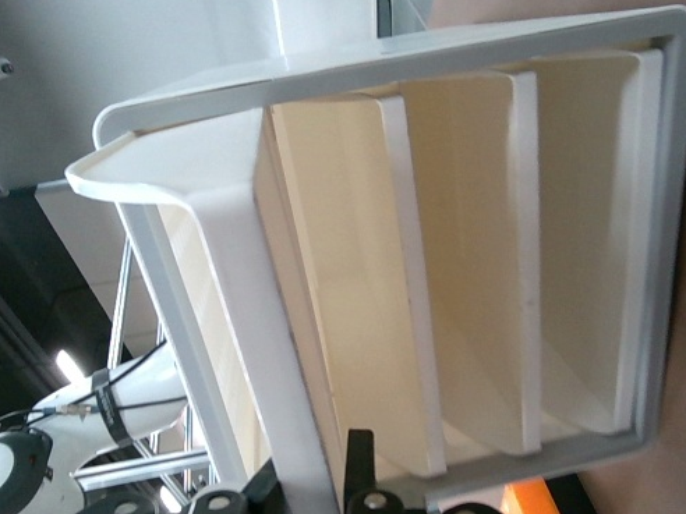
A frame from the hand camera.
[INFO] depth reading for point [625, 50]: 27.1 cm
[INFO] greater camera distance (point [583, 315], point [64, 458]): point [64, 458]
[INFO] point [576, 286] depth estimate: 34.9 cm
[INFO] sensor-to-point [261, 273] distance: 11.0 cm
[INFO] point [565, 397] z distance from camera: 38.4 cm
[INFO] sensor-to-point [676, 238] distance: 30.6 cm
